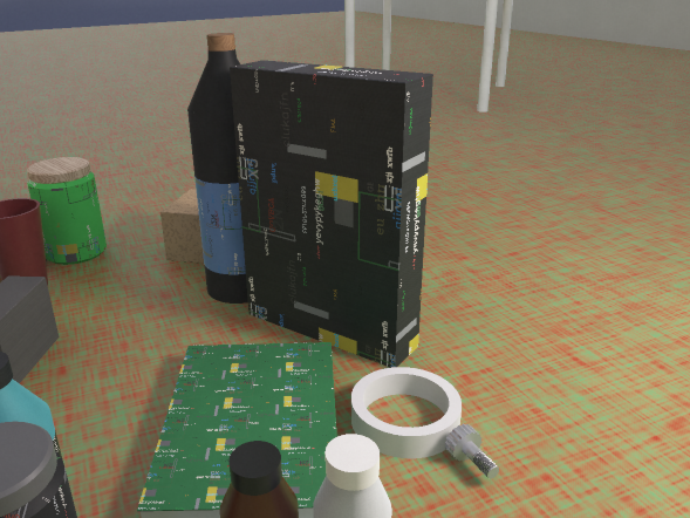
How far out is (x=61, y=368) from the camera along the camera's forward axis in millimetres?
646

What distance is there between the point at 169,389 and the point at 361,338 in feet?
0.660

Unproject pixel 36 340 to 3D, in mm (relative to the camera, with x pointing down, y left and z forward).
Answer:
(87, 328, 652)

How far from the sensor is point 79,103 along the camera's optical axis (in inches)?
75.17

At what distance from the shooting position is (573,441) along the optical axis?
55.5 centimetres

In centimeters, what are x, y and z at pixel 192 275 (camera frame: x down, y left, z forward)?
(2.3, 20.6, 83.9)

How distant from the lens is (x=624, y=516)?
1.583ft

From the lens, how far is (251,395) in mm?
575

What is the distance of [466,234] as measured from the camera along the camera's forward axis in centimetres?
96.2

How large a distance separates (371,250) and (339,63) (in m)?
2.103

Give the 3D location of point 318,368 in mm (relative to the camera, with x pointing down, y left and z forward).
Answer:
(107, 27, 614)

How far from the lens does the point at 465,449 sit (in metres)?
0.520

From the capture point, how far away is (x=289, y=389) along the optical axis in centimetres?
58.3

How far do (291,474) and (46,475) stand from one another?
208 mm

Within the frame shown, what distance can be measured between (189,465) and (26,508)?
0.613 ft

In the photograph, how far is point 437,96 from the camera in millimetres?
1917
